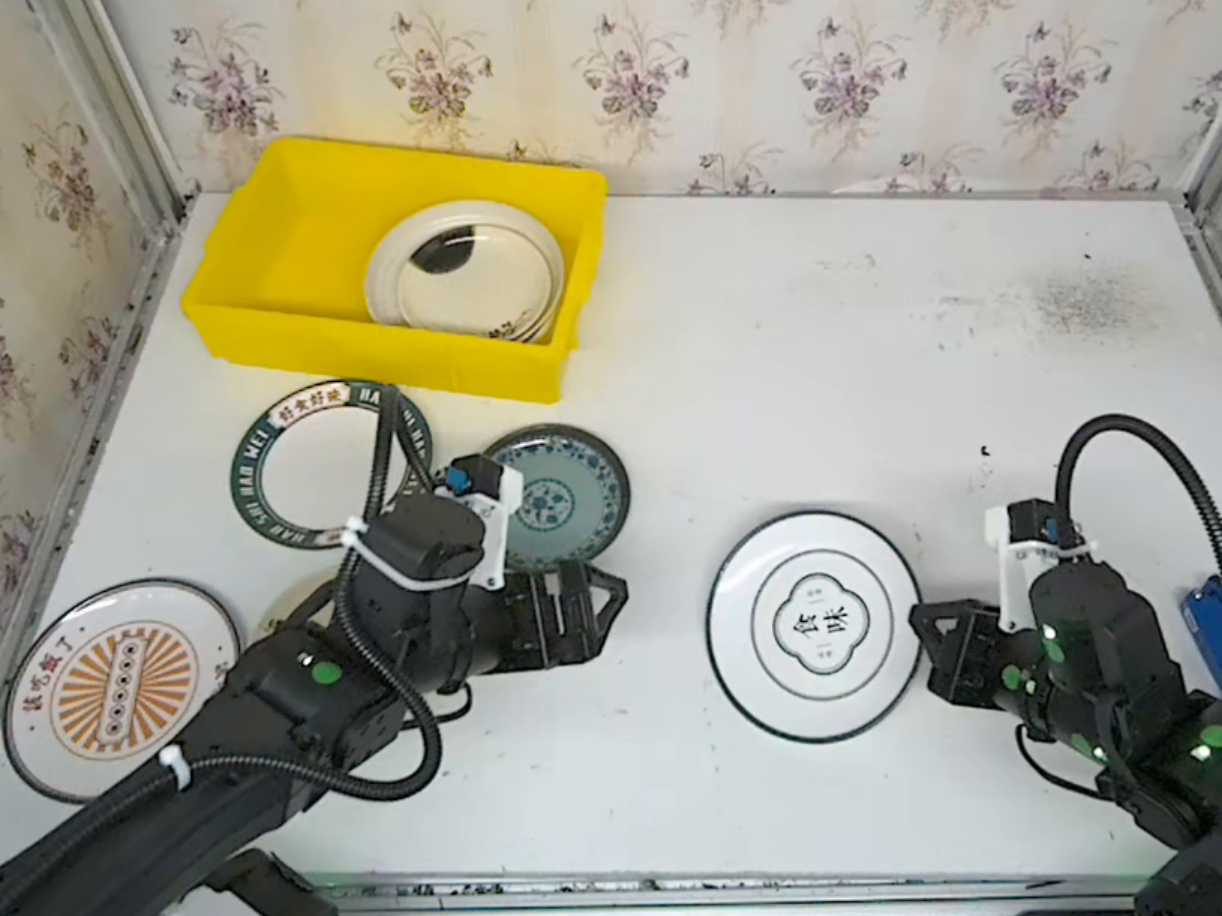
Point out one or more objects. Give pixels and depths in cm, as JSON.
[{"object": "yellow plastic bin", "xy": [431, 270], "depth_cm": 110.9}]
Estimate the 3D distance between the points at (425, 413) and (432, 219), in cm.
22.0
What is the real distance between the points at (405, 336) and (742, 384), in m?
0.333
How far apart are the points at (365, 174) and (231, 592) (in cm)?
46.5
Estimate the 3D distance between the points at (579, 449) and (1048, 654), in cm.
47.6
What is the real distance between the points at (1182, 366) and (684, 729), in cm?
62.5
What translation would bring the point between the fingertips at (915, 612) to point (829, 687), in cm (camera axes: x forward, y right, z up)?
1.1, -6.4, -6.1
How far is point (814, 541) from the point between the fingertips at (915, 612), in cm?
10.3
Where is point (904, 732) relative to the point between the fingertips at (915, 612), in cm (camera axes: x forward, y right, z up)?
2.1, -0.3, -10.1
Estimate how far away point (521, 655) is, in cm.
72.1
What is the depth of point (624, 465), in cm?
99.7
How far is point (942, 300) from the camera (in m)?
1.154
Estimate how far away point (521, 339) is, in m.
1.058
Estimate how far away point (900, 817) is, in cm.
82.4
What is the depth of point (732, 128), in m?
1.227
